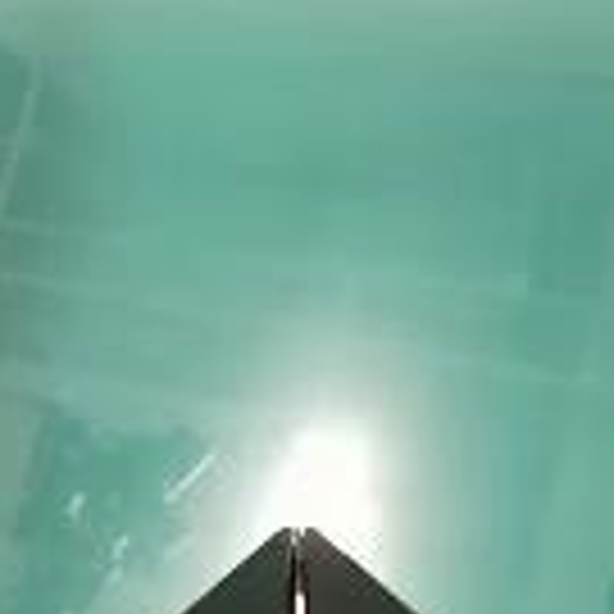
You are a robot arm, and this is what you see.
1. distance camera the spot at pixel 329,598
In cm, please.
13.9 centimetres
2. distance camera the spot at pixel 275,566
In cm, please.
14.6 centimetres
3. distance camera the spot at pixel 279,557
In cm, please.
15.1 centimetres
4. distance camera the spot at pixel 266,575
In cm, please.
14.3 centimetres
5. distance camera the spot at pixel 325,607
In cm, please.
13.9 centimetres
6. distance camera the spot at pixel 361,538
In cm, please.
39.5 centimetres
